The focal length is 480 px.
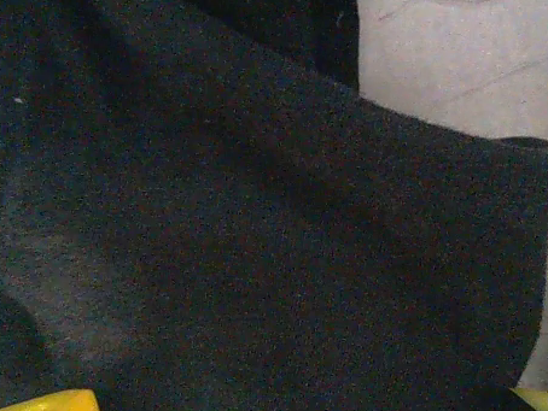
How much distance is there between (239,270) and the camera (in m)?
0.101

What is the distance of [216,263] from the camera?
0.102m

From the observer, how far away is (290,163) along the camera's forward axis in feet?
0.314

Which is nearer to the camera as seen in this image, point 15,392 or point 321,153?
point 321,153

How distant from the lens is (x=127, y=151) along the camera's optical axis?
105 mm

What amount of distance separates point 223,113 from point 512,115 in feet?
0.187

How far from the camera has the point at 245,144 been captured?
0.098 meters

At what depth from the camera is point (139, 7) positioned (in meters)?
0.099

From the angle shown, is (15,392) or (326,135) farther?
(15,392)

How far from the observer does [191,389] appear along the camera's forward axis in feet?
0.339

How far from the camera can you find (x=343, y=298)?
0.096 metres

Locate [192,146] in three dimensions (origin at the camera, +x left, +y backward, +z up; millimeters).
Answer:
(17, -102, 12)

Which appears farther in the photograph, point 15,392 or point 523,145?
point 15,392

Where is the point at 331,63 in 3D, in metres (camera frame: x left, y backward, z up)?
(-0.011, -0.095, 0.028)

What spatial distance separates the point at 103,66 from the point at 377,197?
0.064 metres

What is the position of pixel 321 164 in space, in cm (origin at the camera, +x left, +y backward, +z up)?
(-0.9, -9.3, 0.8)

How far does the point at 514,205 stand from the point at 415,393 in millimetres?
43

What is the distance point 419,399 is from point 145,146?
3.11 inches

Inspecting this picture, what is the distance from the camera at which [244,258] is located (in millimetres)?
100

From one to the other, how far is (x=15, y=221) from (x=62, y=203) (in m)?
0.013

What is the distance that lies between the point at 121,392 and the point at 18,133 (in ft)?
0.207
